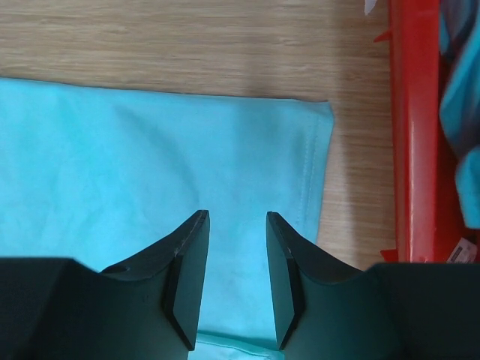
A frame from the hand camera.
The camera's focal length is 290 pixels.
How far is it from the fingertips to the cloth at [106, 169]? Reply in plain English. Answer: Straight-line range from the fingertips to the cloth at [106, 169]: 14.6 cm.
What distance is the white label at [463, 254] from the camera at? Use a full sentence. Answer: In camera coordinates, the white label at [463, 254] has a depth of 20.5 cm.
Must the end effector translate rightward to align with the white label at [463, 254]? Write 1 for yes and 0 for no. Answer: 1
